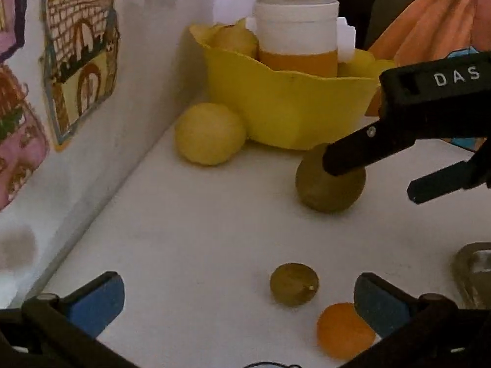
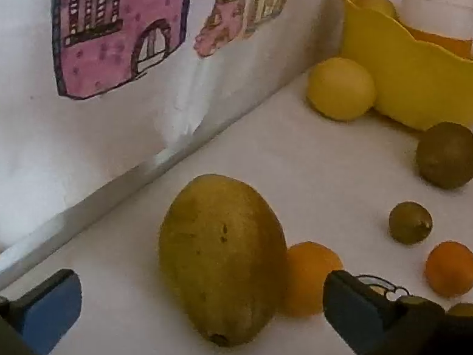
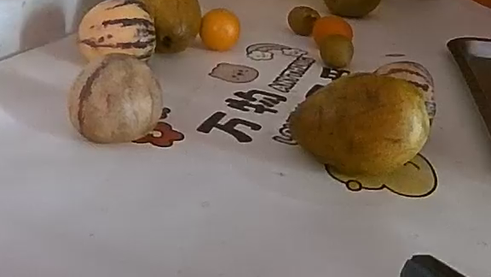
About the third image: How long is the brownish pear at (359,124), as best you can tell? 2.8 inches or so.
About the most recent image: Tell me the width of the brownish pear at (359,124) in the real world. Somewhere near 2.0 inches.
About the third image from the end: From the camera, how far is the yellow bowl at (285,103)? I'd estimate 11.9 inches.
